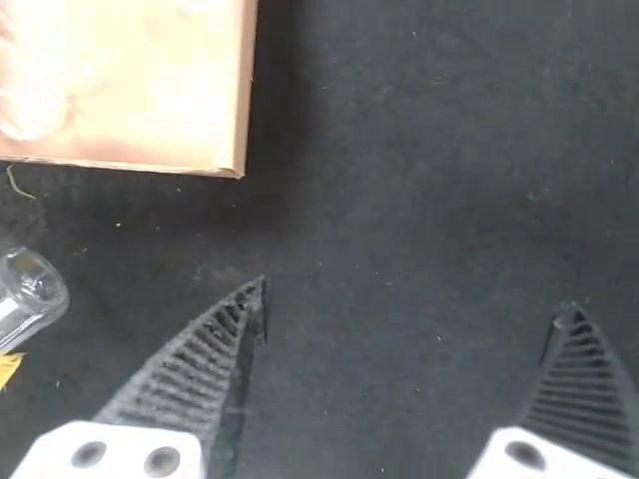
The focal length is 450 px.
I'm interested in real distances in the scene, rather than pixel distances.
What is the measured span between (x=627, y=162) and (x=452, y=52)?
0.360ft

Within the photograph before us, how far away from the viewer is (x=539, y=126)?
9.43 inches

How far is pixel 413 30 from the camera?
0.773 feet

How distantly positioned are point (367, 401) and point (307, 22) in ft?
0.67

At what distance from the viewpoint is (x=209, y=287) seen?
241 mm

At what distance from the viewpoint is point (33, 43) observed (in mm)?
230

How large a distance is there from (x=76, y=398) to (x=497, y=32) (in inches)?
11.58

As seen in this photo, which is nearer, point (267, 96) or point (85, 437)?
point (85, 437)

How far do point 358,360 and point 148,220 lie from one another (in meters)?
0.13

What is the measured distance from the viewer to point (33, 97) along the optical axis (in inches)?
9.12

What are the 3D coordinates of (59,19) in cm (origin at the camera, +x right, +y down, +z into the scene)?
(-12.9, -10.9, 23.0)

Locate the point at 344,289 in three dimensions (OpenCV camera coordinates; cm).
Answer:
(1.6, 3.0, 24.2)

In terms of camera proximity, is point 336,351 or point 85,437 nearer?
point 85,437

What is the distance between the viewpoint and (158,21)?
232 millimetres

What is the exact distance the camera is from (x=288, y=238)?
240mm

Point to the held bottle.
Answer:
(25, 295)

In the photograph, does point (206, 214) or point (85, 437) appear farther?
point (206, 214)

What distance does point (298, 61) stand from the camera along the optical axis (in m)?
0.24
